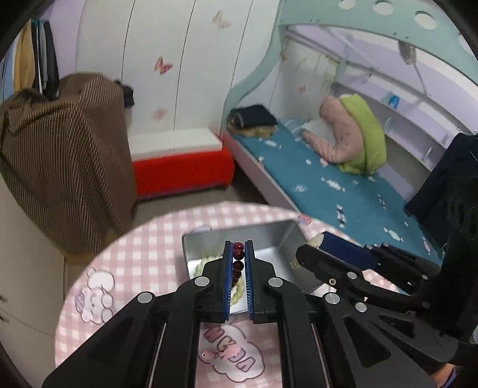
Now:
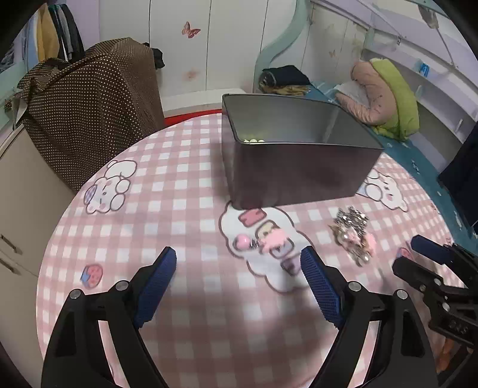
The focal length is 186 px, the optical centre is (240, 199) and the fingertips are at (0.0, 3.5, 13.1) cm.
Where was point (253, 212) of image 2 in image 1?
[214, 330]
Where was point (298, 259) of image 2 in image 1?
[248, 361]
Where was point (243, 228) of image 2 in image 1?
[207, 343]
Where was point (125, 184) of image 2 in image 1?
[109, 299]
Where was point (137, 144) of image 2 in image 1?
[110, 250]
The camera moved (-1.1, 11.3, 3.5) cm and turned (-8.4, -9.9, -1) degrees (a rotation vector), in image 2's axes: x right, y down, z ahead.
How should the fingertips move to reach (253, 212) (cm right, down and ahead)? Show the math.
In image 1: (214, 330)
Lens distortion: too large to triangulate
Depth: about 16.2 cm
Right of the camera = (x - centre x) * depth / focal length = (253 - 240) * 16.2 / 186 = 1.1 cm
Down from the camera = (y - centre y) * depth / focal length = (212 - 199) * 16.2 / 186 = 1.1 cm
Offset = (right, down, depth) - fingertips = (1.1, 1.1, 16.2) - (0.0, 3.5, 13.1) = (1.1, -2.4, 3.1) cm
If I closed now, would that point be between the fingertips? no
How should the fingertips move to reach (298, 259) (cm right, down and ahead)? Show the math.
In image 1: (248, 361)
Lens distortion: too large to triangulate
Depth: about 13.7 cm
Right of the camera: about 4.6 cm
Down from the camera: about 4.8 cm
Offset = (right, down, depth) - fingertips = (4.6, 4.8, 13.7) - (0.0, 3.5, 13.1) = (4.6, 1.3, 0.6) cm
If I closed now, would that point be between the fingertips? maybe
